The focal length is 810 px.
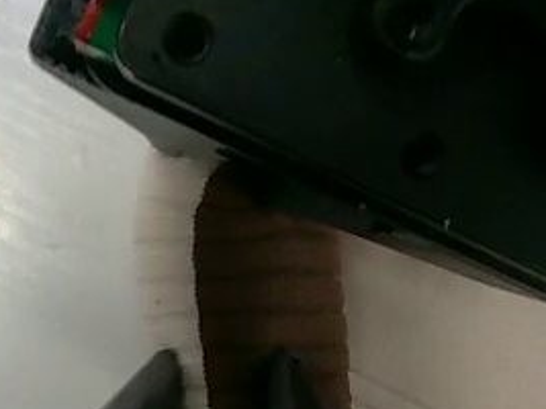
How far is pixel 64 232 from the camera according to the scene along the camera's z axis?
16.5cm

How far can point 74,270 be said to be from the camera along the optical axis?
164 millimetres

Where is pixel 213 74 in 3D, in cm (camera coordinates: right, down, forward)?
(-0.4, -0.9, 6.0)

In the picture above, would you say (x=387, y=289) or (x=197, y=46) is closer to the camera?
(x=197, y=46)

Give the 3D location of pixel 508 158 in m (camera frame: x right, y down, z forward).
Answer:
(0.019, -0.004, 0.065)

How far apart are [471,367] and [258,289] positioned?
7.7cm

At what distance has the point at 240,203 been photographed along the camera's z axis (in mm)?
135

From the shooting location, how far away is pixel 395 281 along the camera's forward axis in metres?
0.186

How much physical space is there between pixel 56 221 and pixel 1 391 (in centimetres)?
3.6

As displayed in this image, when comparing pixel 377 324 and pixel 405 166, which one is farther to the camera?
pixel 377 324

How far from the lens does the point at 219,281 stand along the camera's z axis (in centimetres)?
13.3

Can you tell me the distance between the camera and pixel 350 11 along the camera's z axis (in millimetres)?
61

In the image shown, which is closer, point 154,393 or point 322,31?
point 322,31

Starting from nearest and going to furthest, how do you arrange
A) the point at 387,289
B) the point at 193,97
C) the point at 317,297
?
the point at 193,97 < the point at 317,297 < the point at 387,289

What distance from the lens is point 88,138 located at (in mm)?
170

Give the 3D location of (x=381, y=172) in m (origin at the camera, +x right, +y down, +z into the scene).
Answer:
(0.008, -0.002, 0.064)

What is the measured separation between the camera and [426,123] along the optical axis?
6.4cm

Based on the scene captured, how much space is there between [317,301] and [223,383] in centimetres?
2.2

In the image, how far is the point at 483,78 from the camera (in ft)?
0.209

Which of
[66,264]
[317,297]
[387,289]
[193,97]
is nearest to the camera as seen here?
[193,97]

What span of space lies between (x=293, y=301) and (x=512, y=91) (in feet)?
0.264
